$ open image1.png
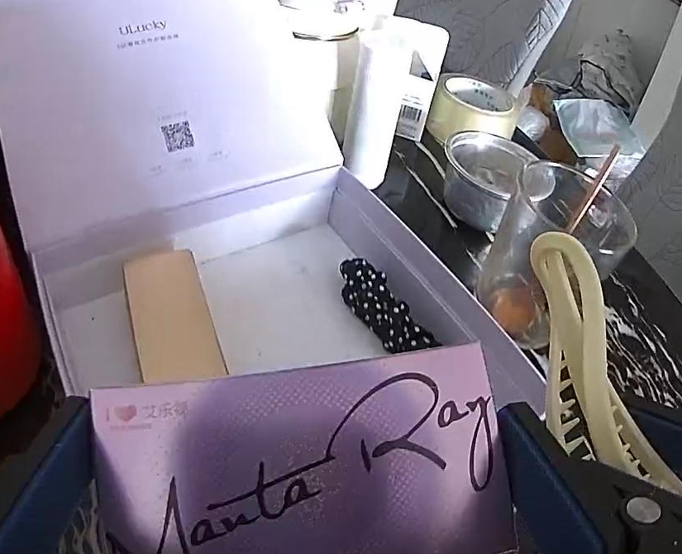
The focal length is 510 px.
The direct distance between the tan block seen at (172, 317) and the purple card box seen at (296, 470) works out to 18.8 cm.
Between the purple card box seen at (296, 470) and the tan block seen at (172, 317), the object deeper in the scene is the tan block.
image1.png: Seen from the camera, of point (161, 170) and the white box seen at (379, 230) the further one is the white box seen at (379, 230).
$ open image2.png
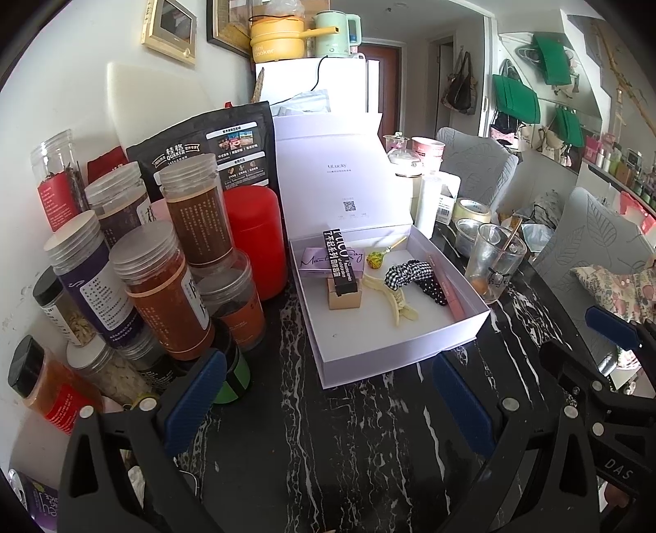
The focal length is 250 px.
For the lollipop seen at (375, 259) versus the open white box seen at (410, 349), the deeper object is the lollipop.
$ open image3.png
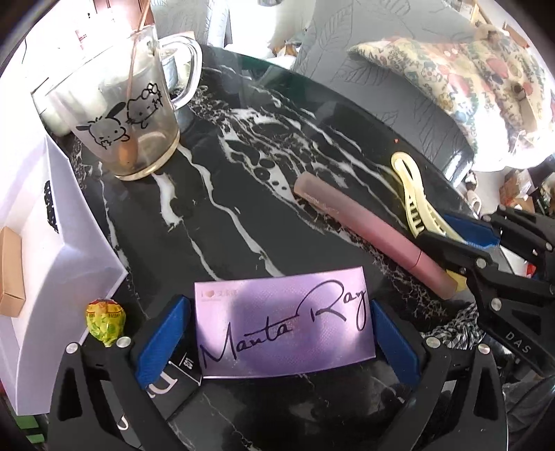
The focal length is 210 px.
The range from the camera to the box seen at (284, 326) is 9.6 cm.
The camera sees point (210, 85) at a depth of 20.1 cm.
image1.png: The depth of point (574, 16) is 198.8 cm.
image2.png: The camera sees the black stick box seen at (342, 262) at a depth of 31.8 cm.
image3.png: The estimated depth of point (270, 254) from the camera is 12.5 cm.
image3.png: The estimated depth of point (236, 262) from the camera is 12.3 cm.
